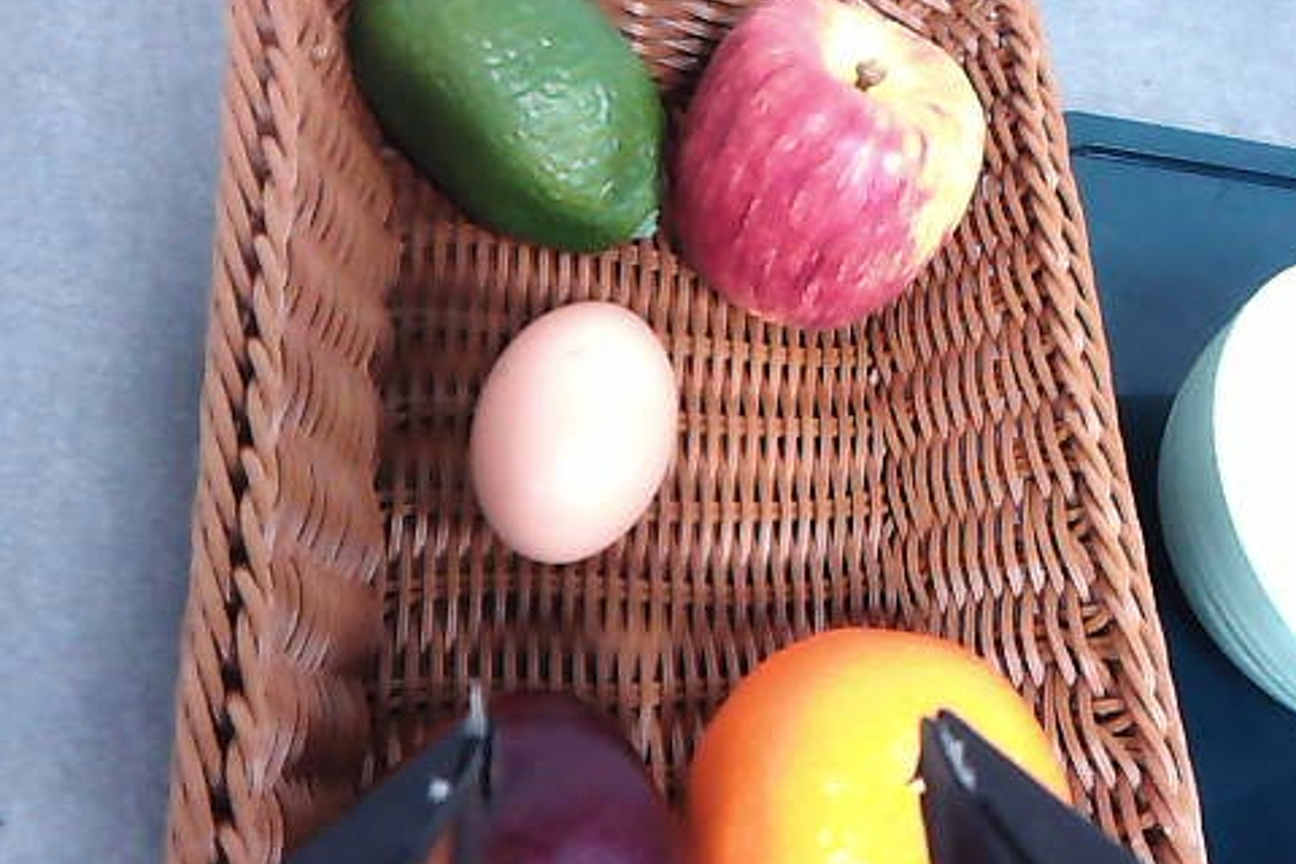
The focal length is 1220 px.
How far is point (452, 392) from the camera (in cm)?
29.5
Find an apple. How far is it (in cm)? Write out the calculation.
Position in the image: (832, 136)
Edge pixels: (751, 310), (895, 22)
Size in pixels = √((895 - 751)² + (310 - 22)²) = 322 px
Physical size ≈ 7.6 cm
Distance from the camera = focal length · physical size / size in pixels = 1220 · 7.6 / 322 = 28.8 cm
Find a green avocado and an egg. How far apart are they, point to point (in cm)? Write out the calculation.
Green avocado: pixel (498, 74), depth ≈ 26.6 cm
Egg: pixel (573, 430), depth ≈ 25.6 cm
Offset across the image ≈ 7.9 cm
Depth offset = 26.6 - 25.6 = 1.0 cm
Total distance = √(offset across the image² + depth offset²) = √(7.9² + 1.0²) = 8.0 cm
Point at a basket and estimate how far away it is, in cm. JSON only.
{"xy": [911, 471], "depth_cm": 32.1}
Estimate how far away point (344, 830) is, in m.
0.101
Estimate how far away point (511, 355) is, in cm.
26.7
